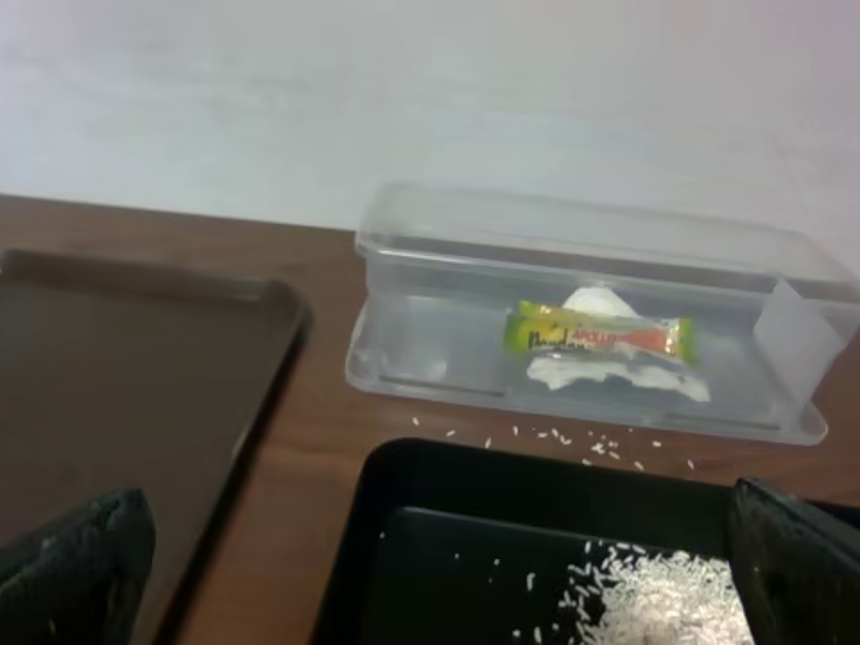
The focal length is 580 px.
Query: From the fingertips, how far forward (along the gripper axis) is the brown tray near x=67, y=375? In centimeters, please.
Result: 25.1cm
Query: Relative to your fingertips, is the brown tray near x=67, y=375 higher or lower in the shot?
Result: higher
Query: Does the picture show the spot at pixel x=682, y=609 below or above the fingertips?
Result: below
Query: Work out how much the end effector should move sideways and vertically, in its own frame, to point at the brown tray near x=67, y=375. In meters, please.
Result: 0.234m to the left, 0.116m down
